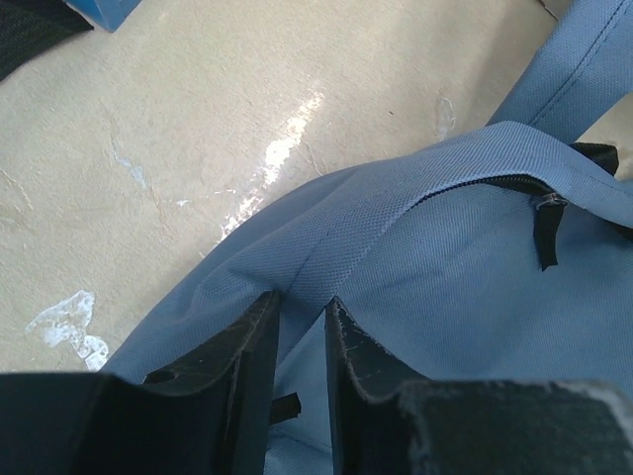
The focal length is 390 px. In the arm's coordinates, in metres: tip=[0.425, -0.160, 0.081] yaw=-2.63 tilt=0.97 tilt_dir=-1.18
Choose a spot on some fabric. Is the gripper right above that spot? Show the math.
Fabric: pixel (34, 25)
Going straight down, the gripper lands at: (301, 304)
Gap right in the picture ≈ -0.127 m
Gap up in the picture ≈ 0.134 m
Picture right, in the arm's axes = (cos(yaw), sin(yaw)) = (cos(-2.63), sin(-2.63)) = (-0.872, -0.490)
Picture up, in the arm's axes = (-sin(yaw), cos(yaw)) = (0.490, -0.872)
Move = gap right × picture right + gap up × picture up = -0.127 × (-0.872, -0.490) + 0.134 × (0.490, -0.872) = (0.176, -0.055) m
Target = tip + move = (0.425, -0.160) + (0.176, -0.055) = (0.601, -0.215) m
Length of the move = √(0.176² + (-0.055)²) = 0.184 m
Lined up (within 0.02 m)? 0.184 ≥ 0.02, so no
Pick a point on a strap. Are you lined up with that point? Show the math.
Strap: pixel (579, 74)
Going straight down, the gripper lands at: (301, 304)
Gap right in the picture ≈ 0.125 m
Gap up in the picture ≈ 0.103 m
Picture right, in the arm's axes = (cos(yaw), sin(yaw)) = (cos(-2.63), sin(-2.63)) = (-0.872, -0.490)
Picture up, in the arm's axes = (-sin(yaw), cos(yaw)) = (0.490, -0.872)
Move = gap right × picture right + gap up × picture up = 0.125 × (-0.872, -0.490) + 0.103 × (0.490, -0.872) = (-0.059, -0.151) m
Target = tip + move = (0.425, -0.160) + (-0.059, -0.151) = (0.366, -0.311) m
Length of the move = √((-0.059)² + (-0.151)²) = 0.162 m
Lined up (within 0.02 m)? 0.162 ≥ 0.02, so no
